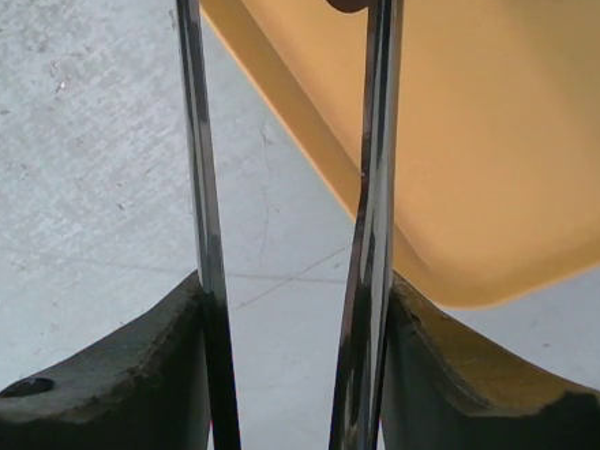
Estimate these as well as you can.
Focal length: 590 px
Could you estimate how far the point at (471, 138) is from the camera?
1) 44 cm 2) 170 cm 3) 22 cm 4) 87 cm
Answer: 3)
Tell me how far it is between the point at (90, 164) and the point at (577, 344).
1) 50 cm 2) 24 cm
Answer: 2)
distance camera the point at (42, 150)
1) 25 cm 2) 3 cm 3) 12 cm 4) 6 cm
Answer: 1)
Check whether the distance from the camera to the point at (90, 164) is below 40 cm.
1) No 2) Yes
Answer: 2)
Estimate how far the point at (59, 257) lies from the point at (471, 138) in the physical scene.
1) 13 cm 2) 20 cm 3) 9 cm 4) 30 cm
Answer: 2)
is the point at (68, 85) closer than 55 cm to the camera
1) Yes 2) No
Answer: 1)
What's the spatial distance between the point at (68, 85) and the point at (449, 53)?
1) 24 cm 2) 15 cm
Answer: 2)
